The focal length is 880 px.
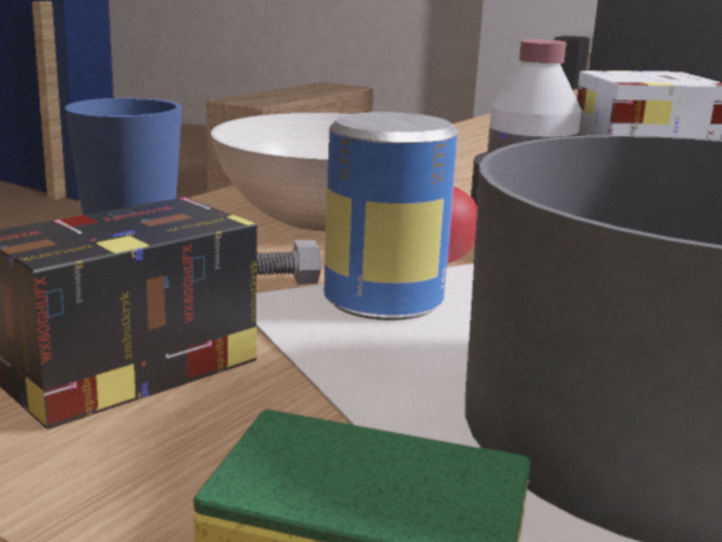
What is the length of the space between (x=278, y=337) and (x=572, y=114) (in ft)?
0.871

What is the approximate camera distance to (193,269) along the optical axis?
16.36 inches

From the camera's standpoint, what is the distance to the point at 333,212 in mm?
508

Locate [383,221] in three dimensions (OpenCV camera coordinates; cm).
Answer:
(1.2, -2.8, 49.1)

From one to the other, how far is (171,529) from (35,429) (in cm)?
10.0

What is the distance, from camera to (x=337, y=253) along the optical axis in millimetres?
511

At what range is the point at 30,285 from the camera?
363 millimetres

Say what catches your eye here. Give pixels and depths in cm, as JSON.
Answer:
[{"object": "can", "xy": [388, 214], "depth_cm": 48.9}, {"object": "box", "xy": [116, 305], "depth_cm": 39.1}, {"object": "sponge", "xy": [362, 506], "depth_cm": 29.8}, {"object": "bolt", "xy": [293, 262], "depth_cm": 56.1}]

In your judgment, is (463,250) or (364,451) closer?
(364,451)

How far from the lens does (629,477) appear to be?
0.323 meters

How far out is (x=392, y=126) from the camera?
495 mm

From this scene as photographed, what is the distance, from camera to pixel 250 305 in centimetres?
44.7

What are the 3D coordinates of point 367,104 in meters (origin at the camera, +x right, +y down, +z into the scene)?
(0.019, -0.506, 2.684)

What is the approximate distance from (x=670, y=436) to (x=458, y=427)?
11.1 centimetres

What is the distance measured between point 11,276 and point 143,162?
144 mm

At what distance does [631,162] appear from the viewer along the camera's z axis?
0.467m
